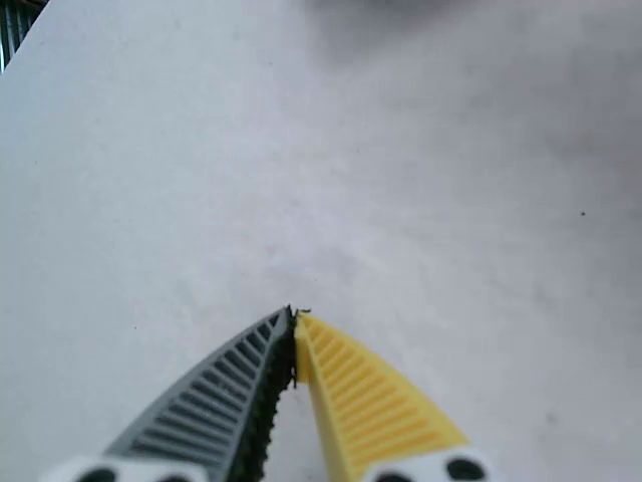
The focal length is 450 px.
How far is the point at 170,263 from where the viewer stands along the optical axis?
0.616 feet

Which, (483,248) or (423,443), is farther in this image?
(483,248)

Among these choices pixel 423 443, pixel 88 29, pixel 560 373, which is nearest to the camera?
pixel 423 443

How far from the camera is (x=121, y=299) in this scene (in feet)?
0.615

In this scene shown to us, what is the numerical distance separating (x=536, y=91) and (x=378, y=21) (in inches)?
2.89

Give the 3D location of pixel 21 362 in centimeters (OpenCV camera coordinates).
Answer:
(-12.5, 5.0, 19.0)

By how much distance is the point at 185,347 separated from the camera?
6.95 inches

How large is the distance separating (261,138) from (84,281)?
0.097 metres

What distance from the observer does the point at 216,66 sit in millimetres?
211

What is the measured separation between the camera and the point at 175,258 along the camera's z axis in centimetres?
18.8

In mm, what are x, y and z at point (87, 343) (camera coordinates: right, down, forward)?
(-95, 42, 185)

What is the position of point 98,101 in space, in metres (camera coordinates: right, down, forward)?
(-0.107, -0.067, 0.219)

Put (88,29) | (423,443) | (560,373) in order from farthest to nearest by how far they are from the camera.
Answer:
(88,29), (560,373), (423,443)

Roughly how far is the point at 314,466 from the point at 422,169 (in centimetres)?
11.6

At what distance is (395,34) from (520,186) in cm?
8.5

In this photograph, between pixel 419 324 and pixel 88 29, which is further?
pixel 88 29

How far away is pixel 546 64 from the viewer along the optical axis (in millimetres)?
181

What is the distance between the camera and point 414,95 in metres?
0.188

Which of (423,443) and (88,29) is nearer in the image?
(423,443)

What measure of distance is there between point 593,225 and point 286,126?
125 millimetres

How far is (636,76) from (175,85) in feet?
0.632

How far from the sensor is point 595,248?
16.0 cm

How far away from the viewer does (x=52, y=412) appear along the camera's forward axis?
18.1cm
